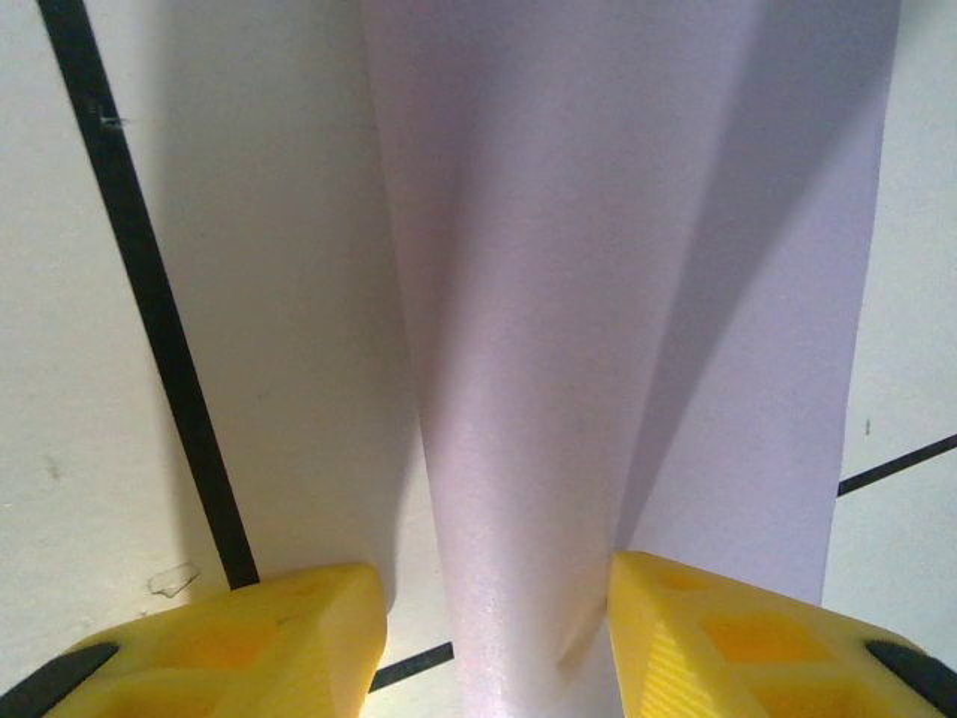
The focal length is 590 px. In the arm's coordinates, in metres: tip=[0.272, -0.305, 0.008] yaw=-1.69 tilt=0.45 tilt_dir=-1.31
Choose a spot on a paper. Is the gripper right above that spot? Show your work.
Paper: pixel (597, 299)
Going straight down, the gripper lands at: (479, 571)
Offset right in the image ≈ 0.019 m
Offset up in the image ≈ 0.044 m
Image right, in the arm's axes = (cos(yaw), sin(yaw)) = (cos(-1.69), sin(-1.69)) = (-0.119, -0.993)
Image up, in the arm's axes = (-sin(yaw), cos(yaw)) = (0.993, -0.119)
Move = offset right × image right + offset up × image up = 0.019 × (-0.119, -0.993) + 0.044 × (0.993, -0.119) = (0.041, -0.024) m
Goal = tip + move = (0.272, -0.305) + (0.041, -0.024) = (0.313, -0.329) m
Length of the move = √(0.041² + (-0.024)²) = 0.048 m
Lined up (within 0.02 m)? 0.048 ≥ 0.02, so no
